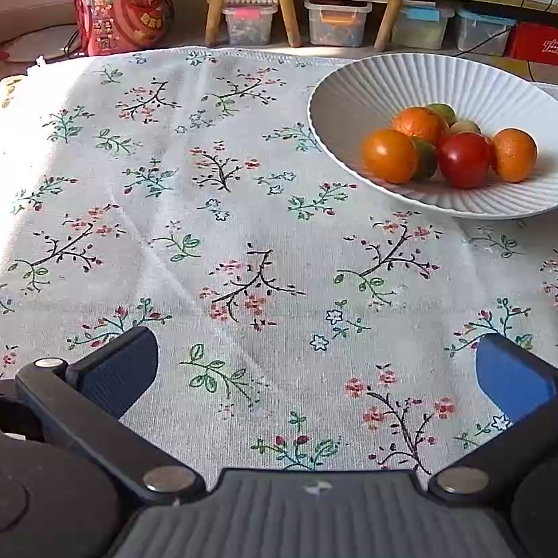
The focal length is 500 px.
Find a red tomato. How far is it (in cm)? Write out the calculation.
Location: (464, 152)
Opposite edges: (465, 132), (465, 188)
Apparent span = 188 − 132 = 56 px
Physical span ≈ 3.7 cm
Distance from the camera = focal length × physical span / apparent span = 500 × 3.7 / 56 = 33.0 cm
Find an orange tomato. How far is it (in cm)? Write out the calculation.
Location: (390, 156)
Opposite edges: (363, 144), (417, 166)
Apparent span = √((417 − 363)² + (166 − 144)²) = 58 px
Physical span ≈ 3.5 cm
Distance from the camera = focal length × physical span / apparent span = 500 × 3.5 / 58 = 30.2 cm
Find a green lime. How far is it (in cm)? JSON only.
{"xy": [427, 156], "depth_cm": 31.0}
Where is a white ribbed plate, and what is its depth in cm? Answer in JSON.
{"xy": [356, 101], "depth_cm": 37.4}
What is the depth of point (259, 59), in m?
0.456
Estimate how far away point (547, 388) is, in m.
0.093
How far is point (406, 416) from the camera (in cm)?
22.0
